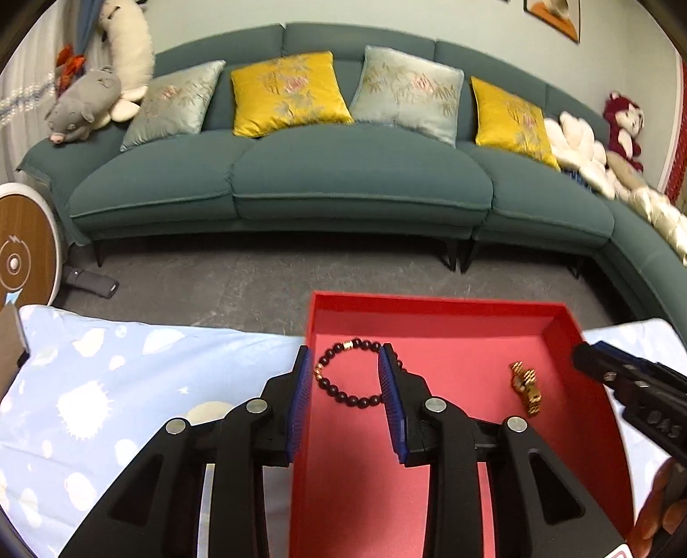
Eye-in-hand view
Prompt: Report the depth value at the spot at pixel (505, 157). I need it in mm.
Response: 789 mm

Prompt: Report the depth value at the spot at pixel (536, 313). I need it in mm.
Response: 209 mm

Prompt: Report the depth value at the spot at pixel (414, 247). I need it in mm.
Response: 1014 mm

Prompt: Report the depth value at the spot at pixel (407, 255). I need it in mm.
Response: 974 mm

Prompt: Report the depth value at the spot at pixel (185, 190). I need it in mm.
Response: 609 mm

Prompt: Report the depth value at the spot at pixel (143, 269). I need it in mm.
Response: 835 mm

